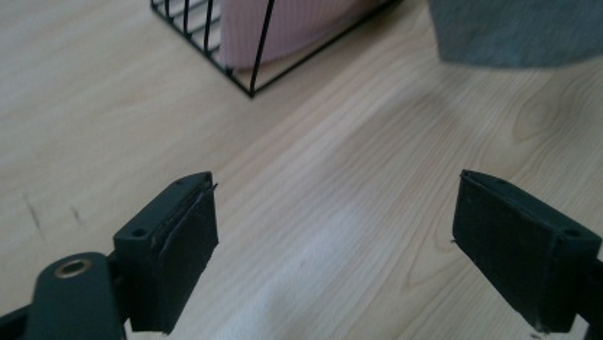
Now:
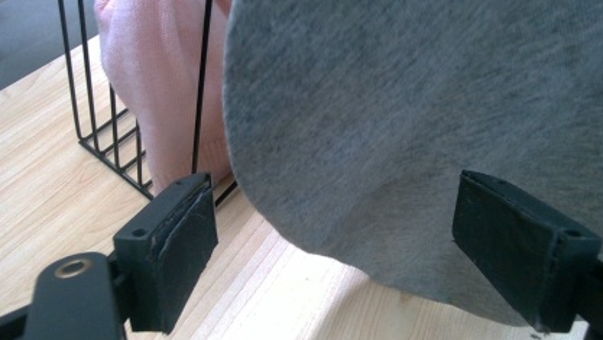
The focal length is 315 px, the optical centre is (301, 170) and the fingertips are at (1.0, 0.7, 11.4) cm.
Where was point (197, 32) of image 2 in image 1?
out of view
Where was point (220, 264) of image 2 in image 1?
[269, 139]
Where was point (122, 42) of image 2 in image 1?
out of view
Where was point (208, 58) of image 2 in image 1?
out of view
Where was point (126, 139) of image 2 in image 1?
[197, 8]
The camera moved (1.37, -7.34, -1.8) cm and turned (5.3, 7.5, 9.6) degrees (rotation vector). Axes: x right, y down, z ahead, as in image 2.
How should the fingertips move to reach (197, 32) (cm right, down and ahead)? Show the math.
Same point in image 1: out of view, so can't triangulate
Depth ≈ 16.9 cm
Right of the camera = (x - centre x) × depth / focal length = (197 - 301) × 16.9 / 315 = -5.6 cm
Down from the camera = (y - centre y) × depth / focal length = (32 - 170) × 16.9 / 315 = -7.4 cm
From the fingertips = (right, down, depth) - fingertips = (-5.6, -7.4, 16.9) - (1.0, 0.7, 11.4) = (-6.6, -8.1, 5.5) cm
Between the fingers? no
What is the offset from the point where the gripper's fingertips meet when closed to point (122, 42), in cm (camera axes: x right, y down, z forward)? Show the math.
Same point in image 1: out of view, so can't triangulate
Depth ≈ 15.3 cm
Right of the camera = (x - centre x) × depth / focal length = (122 - 301) × 15.3 / 315 = -8.7 cm
Down from the camera = (y - centre y) × depth / focal length = (42 - 170) × 15.3 / 315 = -6.2 cm
From the fingertips = (right, down, depth) - fingertips = (-8.7, -6.2, 15.3) - (1.0, 0.7, 11.4) = (-9.7, -6.9, 3.9) cm
Between the fingers? no
